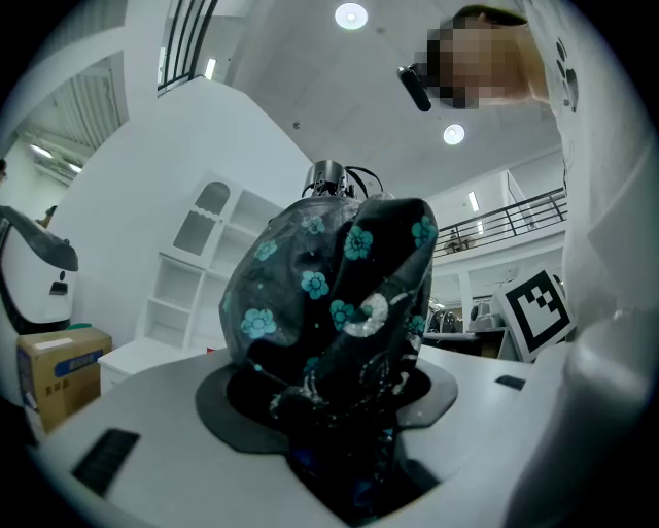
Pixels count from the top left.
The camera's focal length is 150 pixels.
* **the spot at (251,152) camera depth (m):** 1.4
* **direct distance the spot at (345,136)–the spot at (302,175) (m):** 2.6
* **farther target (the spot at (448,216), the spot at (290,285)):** spot at (448,216)
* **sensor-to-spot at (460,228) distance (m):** 3.4
